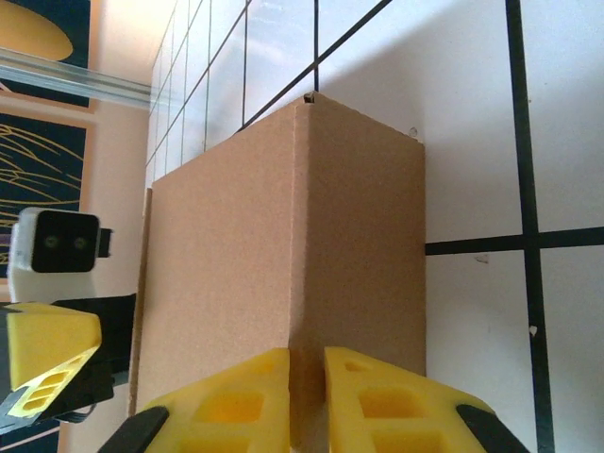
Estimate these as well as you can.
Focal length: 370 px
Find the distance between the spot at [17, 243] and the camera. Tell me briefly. 24.0 cm from the camera.
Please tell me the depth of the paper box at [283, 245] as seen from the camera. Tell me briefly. It's roughly 9.7 cm from the lens.
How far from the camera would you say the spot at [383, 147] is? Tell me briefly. Somewhere near 11.0 cm.
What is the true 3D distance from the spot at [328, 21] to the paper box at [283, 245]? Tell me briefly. My estimate is 13.9 cm.
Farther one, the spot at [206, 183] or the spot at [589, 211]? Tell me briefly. Looks like the spot at [206, 183].
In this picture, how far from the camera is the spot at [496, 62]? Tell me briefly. Looks like 10.5 cm.
